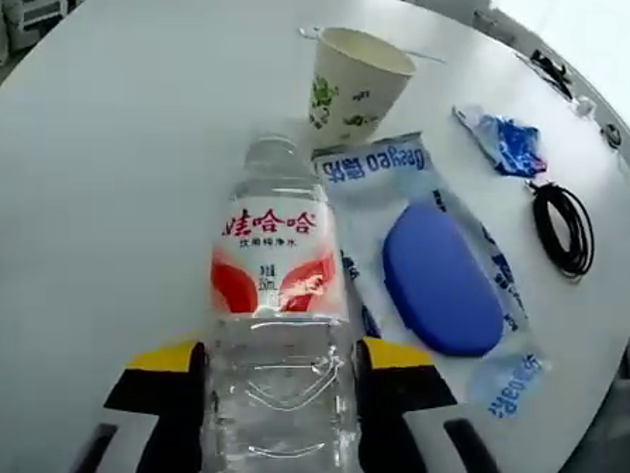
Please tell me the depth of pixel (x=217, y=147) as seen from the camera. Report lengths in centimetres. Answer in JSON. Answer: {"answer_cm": 19.6}
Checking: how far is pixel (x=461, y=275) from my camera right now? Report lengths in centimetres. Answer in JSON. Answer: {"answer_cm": 17.4}
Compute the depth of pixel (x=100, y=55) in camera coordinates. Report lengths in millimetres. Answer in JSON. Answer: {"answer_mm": 242}
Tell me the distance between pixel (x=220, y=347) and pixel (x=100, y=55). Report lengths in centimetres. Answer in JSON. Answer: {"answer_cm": 37.6}
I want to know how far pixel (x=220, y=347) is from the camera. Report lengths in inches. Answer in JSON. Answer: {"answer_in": 3.6}
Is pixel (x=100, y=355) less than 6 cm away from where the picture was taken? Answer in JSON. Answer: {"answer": false}
